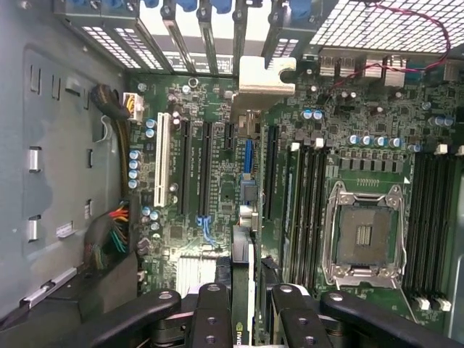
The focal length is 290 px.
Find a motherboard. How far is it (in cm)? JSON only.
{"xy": [353, 164], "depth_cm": 26.7}
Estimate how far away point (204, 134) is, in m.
0.266
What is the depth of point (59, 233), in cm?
18.0
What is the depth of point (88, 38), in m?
0.189
